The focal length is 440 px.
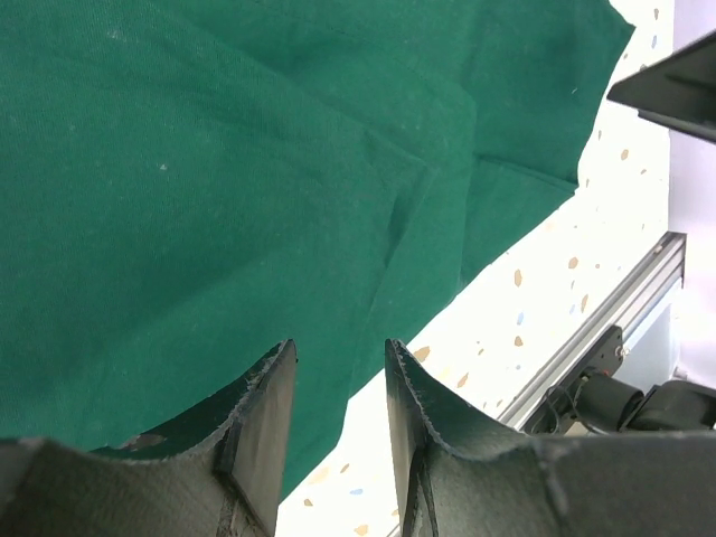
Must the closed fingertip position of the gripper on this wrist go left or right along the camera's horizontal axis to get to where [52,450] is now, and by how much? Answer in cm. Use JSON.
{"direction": "left", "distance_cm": 1.7}

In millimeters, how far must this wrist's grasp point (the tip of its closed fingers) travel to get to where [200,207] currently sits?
119

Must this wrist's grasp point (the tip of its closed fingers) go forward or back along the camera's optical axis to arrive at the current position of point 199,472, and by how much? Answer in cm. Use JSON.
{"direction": "back", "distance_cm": 9.2}

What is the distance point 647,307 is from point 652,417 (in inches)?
9.08

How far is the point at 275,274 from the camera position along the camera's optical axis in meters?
0.255

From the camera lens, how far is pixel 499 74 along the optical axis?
12.85 inches

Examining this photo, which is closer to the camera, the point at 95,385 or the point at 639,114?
the point at 95,385

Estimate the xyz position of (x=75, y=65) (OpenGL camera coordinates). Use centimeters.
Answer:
(-12.0, 8.5, -17.8)

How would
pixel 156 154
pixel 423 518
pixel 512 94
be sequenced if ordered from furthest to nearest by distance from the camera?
pixel 512 94 > pixel 156 154 > pixel 423 518

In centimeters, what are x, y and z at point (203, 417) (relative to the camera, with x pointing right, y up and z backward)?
(-3.1, -2.8, -8.3)

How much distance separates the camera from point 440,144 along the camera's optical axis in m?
0.306

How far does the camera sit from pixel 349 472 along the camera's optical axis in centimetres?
34.0

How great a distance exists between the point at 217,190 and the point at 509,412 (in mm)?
385

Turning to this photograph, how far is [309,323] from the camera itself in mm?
276

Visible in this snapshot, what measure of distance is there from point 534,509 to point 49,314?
0.223 meters

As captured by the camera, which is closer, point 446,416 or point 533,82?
point 446,416

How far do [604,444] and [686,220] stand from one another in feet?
2.395

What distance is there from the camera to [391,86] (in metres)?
0.271

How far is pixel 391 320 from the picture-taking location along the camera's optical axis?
12.57 inches

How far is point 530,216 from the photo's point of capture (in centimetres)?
39.5

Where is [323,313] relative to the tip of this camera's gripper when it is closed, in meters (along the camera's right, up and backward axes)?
(-0.018, -0.002, -0.133)

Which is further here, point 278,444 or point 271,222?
point 271,222

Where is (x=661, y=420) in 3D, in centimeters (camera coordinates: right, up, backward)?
(29.7, -14.8, -43.2)

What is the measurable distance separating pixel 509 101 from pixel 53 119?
0.301 meters

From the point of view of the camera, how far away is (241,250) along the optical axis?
0.238 metres

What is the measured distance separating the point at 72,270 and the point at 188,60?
0.110m

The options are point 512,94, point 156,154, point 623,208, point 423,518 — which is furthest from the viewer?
point 623,208
